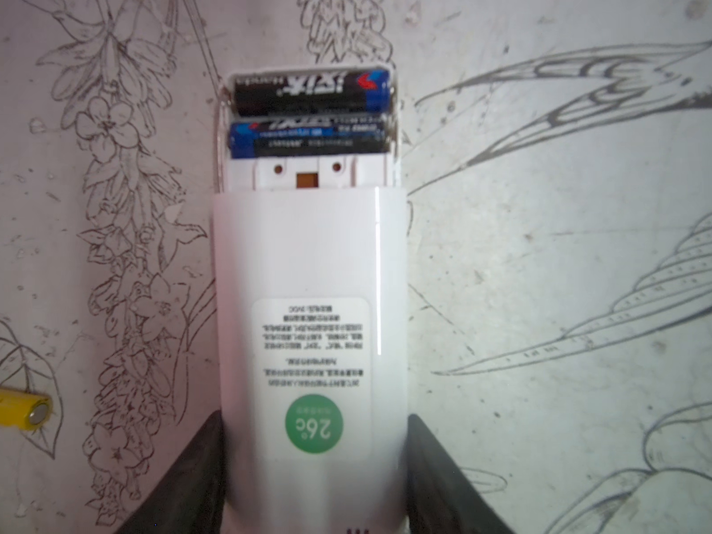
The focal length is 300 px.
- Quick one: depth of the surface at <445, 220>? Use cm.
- Approximately 9.8 cm
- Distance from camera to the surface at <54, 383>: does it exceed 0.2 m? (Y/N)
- N
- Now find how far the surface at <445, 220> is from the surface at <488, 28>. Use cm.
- Approximately 5.4 cm
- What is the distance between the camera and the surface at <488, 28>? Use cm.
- Approximately 9.4 cm
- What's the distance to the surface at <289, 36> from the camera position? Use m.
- Approximately 0.092 m
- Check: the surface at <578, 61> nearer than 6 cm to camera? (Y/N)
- N
